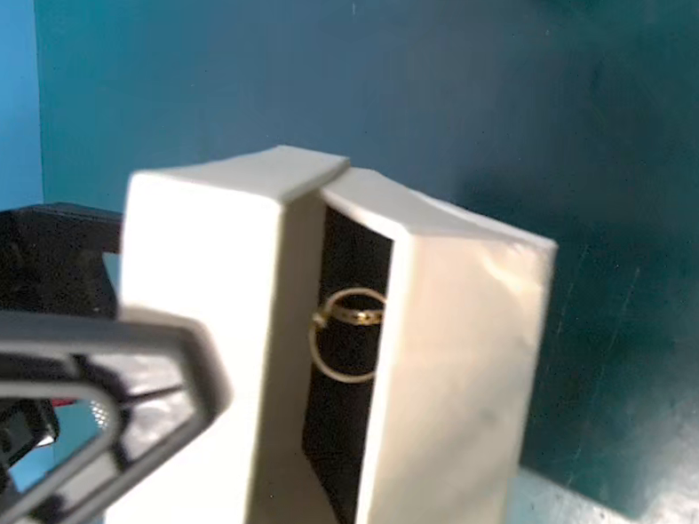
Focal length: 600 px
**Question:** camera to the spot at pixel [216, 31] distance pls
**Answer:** The spot at pixel [216, 31] sits about 0.304 m away.

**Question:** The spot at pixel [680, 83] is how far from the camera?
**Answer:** It's about 0.119 m away.

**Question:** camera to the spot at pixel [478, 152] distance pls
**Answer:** 0.167 m.

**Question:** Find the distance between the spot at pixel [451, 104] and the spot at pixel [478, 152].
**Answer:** I'd say 0.018 m.

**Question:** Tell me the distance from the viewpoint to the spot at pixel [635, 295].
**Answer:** Around 0.127 m.

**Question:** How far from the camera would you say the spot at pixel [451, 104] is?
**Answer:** Looks like 0.176 m.

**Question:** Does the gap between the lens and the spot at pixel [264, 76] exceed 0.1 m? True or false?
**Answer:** True.

